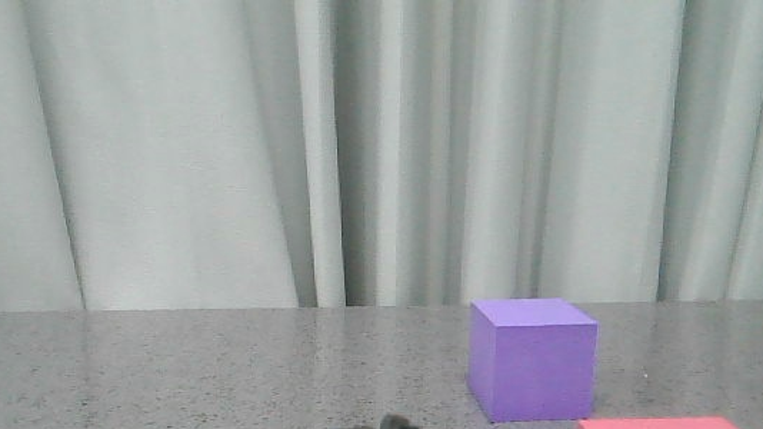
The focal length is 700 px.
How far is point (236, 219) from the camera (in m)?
0.649
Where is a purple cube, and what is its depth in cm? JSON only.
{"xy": [533, 346], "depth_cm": 40.5}
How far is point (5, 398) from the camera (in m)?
0.456
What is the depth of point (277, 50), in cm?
63.1
